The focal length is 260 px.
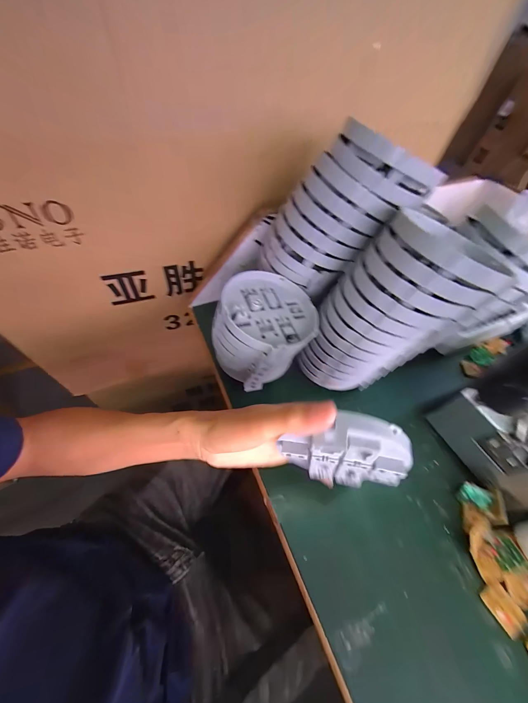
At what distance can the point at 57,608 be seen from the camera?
246mm

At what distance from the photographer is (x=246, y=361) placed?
0.28 meters

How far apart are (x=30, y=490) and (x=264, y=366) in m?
1.07

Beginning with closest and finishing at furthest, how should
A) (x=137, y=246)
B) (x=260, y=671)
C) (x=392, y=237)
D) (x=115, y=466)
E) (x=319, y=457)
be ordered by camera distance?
1. (x=319, y=457)
2. (x=392, y=237)
3. (x=115, y=466)
4. (x=260, y=671)
5. (x=137, y=246)

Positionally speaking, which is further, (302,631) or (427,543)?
(302,631)

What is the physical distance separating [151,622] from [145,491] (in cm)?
16.3

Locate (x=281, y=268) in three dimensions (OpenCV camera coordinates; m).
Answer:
(0.021, -0.100, 0.313)

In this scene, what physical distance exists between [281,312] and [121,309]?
293mm

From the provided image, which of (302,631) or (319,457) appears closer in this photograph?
(319,457)

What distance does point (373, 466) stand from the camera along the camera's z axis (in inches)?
7.73

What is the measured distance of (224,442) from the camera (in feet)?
0.68

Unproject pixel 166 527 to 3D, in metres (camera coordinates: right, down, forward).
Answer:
(-0.156, 0.283, 0.420)

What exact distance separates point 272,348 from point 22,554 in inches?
13.25

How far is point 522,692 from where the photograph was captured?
219 mm

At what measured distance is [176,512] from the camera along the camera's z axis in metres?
0.44

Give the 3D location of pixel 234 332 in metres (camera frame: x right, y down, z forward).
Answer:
(-0.030, -0.019, 0.258)

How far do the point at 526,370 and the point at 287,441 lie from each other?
6.44 inches

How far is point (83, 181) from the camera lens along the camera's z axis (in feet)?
1.15

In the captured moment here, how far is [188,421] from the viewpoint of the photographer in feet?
0.76

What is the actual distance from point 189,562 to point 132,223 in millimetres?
549

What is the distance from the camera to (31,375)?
112.5 centimetres

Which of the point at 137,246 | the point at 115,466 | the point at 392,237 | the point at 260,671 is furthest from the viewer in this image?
the point at 137,246

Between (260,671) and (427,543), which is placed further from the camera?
(260,671)
